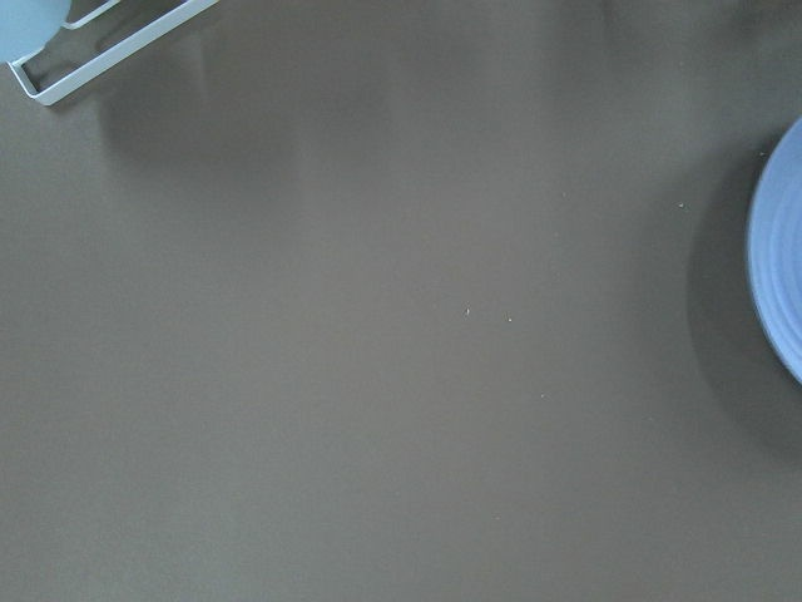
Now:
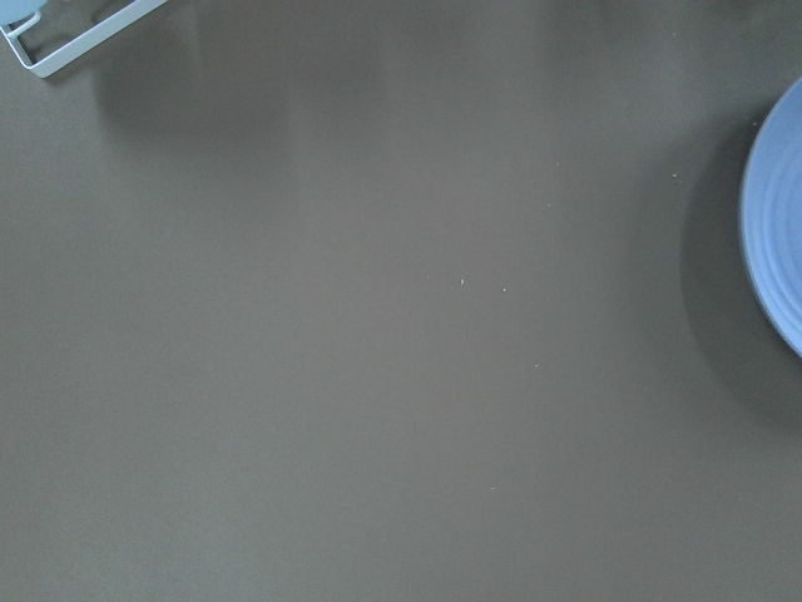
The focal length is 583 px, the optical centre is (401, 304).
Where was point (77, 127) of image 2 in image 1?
[81, 155]
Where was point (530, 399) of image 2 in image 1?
[536, 430]
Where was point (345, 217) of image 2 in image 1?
[350, 247]
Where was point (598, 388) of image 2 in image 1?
[604, 418]
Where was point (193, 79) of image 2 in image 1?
[198, 108]
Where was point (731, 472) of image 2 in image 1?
[736, 503]
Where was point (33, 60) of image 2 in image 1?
[37, 89]
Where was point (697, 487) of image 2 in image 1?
[702, 518]
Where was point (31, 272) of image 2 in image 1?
[36, 301]
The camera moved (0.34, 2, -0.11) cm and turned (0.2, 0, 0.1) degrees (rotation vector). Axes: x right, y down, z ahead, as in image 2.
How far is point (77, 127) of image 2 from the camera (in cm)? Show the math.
Match in image 1: (81, 155)
Lens distortion: small
Without the rotation = (81, 155) rotated by (-0.2, 0, -0.1) degrees = (81, 158)
Parallax in y = 158 - 127 = 31 px
Pixels from centre = 158 - 304 = -146 px
Depth = (focal length * move down - pixels from centre * move ahead) / parallax = (583 * 2 - (-146) * (-0.11)) / 31 = (1166 - 16.06) / 31 = 1149.94 / 31 = 37.1 cm
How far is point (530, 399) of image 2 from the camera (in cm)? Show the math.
Match in image 1: (536, 430)
Lens distortion: small
Without the rotation = (536, 430) rotated by (-0.2, 0, -0.1) degrees = (536, 432)
Parallax in y = 432 - 399 = 33 px
Pixels from centre = 432 - 304 = 128 px
Depth = (focal length * move down - pixels from centre * move ahead) / parallax = (583 * 2 - 128 * (-0.11)) / 33 = (1166 - (-14.08)) / 33 = 1180.08 / 33 = 35.8 cm
